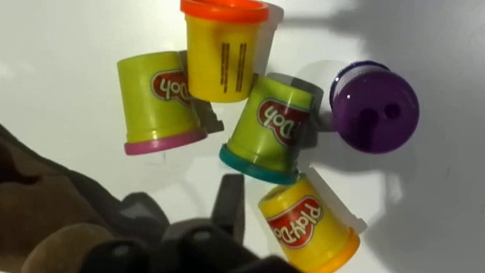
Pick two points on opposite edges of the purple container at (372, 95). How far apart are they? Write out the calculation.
Physical size ≈ 4.5 cm
Edges: (347, 143), (396, 74)
Size in pixels = √((396 − 347)² + (143 − 74)²) = 85 px
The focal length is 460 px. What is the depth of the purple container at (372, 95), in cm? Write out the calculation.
Depth = focal length × physical size ÷ size in pixels = 460 × 4.5 ÷ 85 = 24.4 cm
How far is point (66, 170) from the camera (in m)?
0.32
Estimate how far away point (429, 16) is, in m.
0.28
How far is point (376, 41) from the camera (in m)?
0.29
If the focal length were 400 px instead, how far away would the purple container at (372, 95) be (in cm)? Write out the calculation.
Depth = focal length × physical size ÷ size in pixels = 400 × 4.5 ÷ 85 = 21.2 cm
